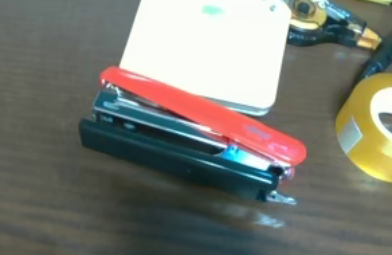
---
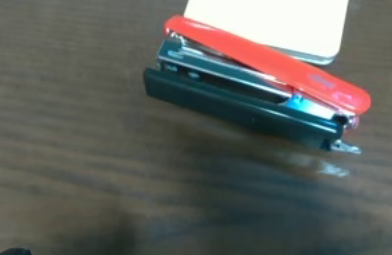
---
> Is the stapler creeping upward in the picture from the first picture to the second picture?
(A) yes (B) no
A
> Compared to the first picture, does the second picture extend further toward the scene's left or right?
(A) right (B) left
B
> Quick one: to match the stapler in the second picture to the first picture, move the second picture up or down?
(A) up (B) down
B
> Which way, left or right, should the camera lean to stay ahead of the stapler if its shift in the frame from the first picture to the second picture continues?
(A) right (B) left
A
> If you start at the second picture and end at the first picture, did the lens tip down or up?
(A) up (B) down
A
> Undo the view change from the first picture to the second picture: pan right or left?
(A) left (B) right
B
